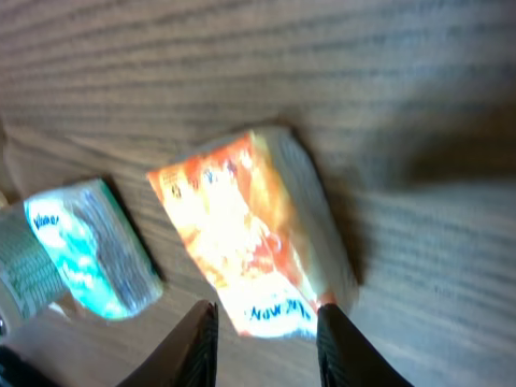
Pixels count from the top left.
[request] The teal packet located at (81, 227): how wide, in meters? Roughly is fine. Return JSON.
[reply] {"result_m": 0.04}
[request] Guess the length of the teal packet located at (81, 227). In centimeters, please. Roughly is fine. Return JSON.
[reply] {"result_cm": 8}
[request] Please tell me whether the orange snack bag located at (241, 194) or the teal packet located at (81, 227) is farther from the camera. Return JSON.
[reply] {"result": "teal packet"}
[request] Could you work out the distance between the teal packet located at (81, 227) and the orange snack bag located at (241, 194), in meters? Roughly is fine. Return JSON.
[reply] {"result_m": 0.11}
